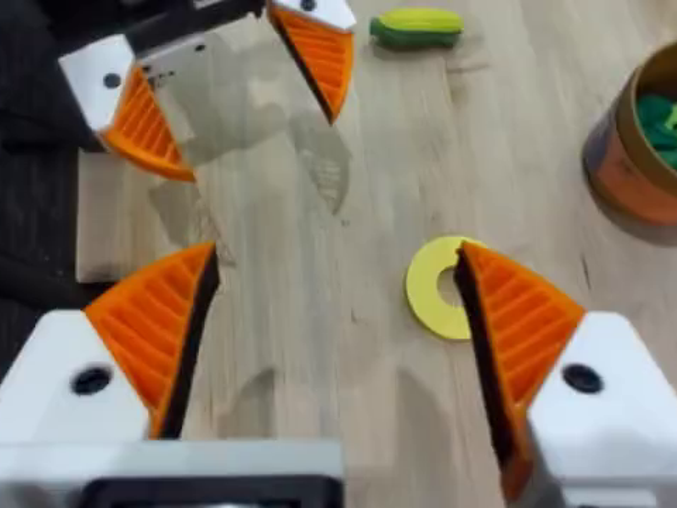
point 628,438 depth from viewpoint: 11 cm
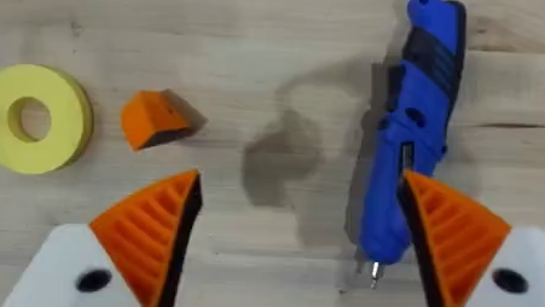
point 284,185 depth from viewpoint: 37 cm
